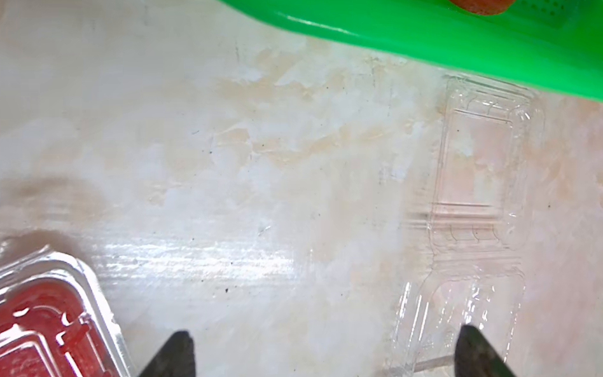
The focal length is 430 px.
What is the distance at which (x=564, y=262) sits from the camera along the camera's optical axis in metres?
0.393

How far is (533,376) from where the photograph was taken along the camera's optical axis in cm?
42.7

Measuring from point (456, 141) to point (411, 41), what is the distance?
0.587 ft

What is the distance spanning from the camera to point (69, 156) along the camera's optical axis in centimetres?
18.1

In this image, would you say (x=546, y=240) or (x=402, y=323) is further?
(x=546, y=240)

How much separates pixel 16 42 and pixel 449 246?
27.6 cm

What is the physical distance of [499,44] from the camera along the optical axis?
0.448ft

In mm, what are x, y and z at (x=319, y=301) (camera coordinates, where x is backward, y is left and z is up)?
(-270, -12, -60)

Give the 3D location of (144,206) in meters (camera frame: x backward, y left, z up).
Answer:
(-0.202, 0.071, -0.006)

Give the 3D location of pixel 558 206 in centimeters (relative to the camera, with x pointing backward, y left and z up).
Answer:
(-36.3, -22.0, -1.2)

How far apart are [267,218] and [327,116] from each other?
0.060 m

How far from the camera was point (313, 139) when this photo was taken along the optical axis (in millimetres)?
231

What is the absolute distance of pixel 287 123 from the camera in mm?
221

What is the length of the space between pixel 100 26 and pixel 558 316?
0.442m

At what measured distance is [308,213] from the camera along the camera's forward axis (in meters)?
0.245

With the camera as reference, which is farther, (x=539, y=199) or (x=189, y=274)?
(x=539, y=199)

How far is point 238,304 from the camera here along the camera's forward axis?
24.4 cm

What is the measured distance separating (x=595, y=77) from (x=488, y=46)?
2.59 inches

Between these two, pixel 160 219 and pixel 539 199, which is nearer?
pixel 160 219

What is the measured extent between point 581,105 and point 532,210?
0.299 feet

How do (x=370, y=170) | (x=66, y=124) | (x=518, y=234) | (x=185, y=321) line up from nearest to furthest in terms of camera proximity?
1. (x=66, y=124)
2. (x=185, y=321)
3. (x=370, y=170)
4. (x=518, y=234)

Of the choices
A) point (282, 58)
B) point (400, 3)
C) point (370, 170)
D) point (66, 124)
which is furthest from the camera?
point (370, 170)

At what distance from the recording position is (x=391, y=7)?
114 millimetres
